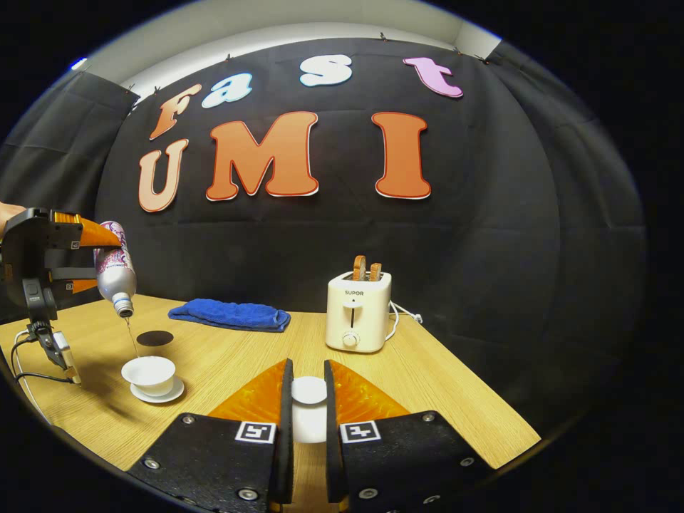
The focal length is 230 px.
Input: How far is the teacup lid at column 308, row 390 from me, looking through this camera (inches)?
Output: 4.4in
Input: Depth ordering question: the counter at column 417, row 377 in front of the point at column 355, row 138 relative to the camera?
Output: Yep
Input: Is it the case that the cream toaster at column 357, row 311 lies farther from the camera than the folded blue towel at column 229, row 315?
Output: Nope
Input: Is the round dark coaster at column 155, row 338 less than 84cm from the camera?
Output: Yep
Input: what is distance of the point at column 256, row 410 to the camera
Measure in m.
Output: 0.080m
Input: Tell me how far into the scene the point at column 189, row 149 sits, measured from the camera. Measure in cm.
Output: 61.2cm
